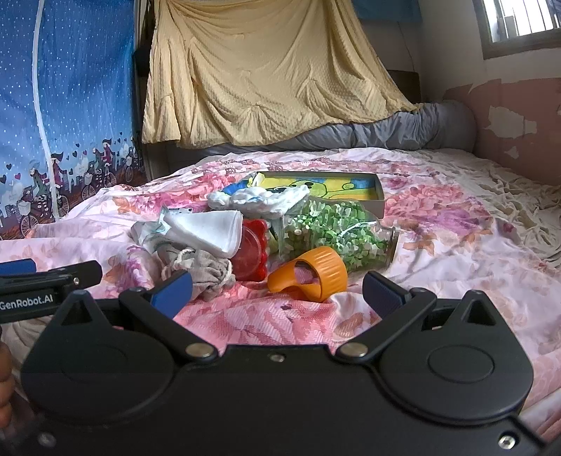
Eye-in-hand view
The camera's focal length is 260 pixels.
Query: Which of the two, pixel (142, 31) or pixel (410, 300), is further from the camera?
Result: Probably pixel (142, 31).
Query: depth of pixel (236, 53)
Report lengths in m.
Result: Close to 1.48 meters.
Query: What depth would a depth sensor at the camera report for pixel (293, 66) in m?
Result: The camera is 1.51 meters from pixel (293, 66).
